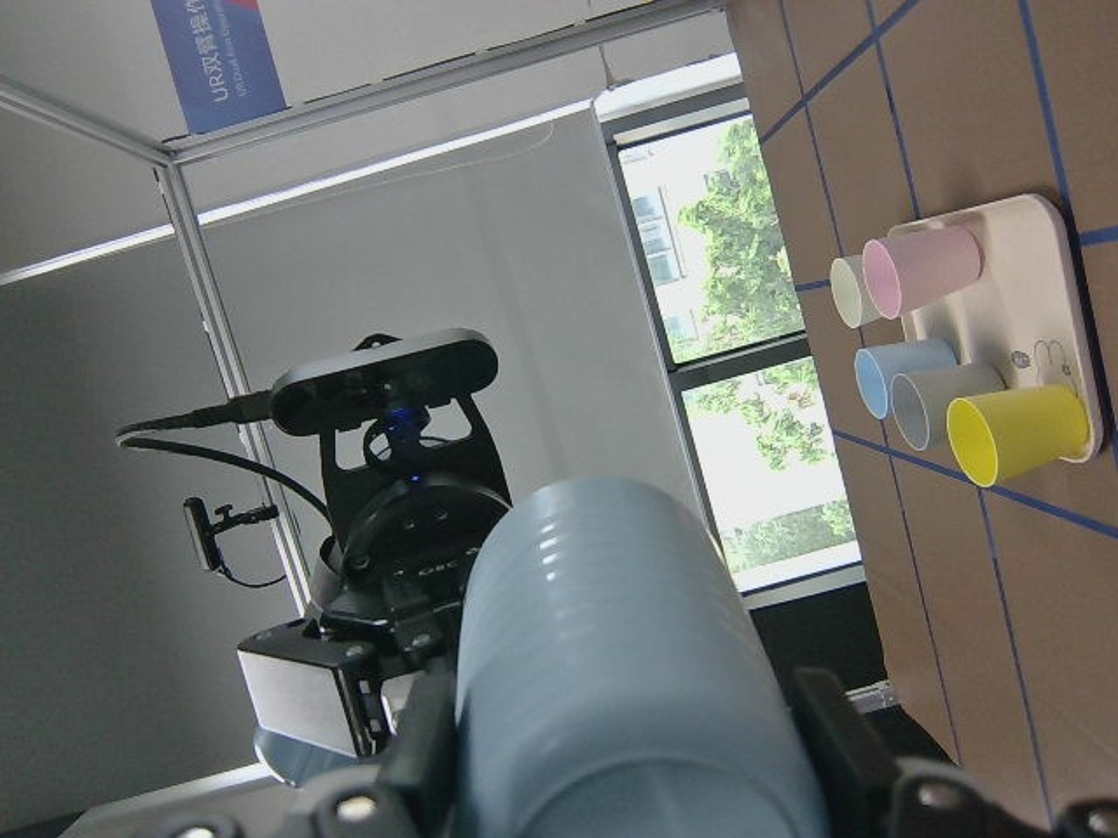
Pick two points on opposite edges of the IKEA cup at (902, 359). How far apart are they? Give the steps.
Actual size ≈ 9.8 cm
Edges: (859, 392), (933, 336)
Apparent size = √((933 - 859)² + (392 - 336)²) = 93 px
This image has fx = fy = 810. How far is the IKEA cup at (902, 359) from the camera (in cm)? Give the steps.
Distance = focal length · actual size / apparent size = 810 · 9.8 / 93 = 85.4 cm
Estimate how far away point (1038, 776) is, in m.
0.940
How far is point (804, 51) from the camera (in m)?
0.996
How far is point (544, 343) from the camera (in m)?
2.233
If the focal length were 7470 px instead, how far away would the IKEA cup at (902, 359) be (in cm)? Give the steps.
Distance = focal length · actual size / apparent size = 7470 · 9.8 / 93 = 787.2 cm
